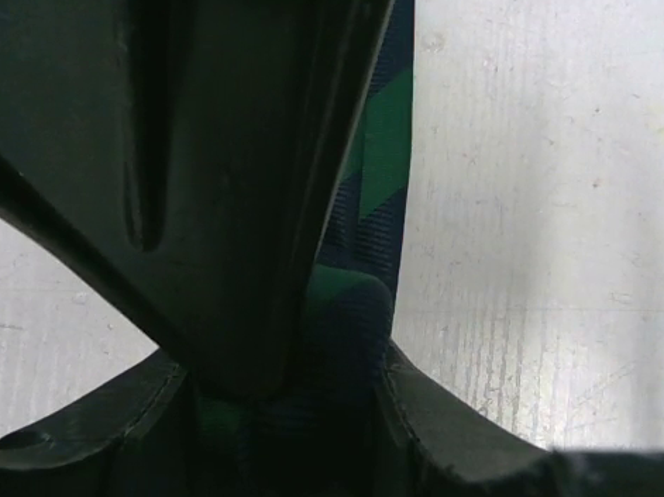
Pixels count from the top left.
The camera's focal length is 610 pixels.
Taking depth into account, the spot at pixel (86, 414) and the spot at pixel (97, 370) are 74 mm apart.
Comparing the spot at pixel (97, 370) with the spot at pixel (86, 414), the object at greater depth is the spot at pixel (97, 370).
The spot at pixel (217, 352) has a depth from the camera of 93 mm.
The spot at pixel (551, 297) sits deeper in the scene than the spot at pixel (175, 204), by 80 mm.
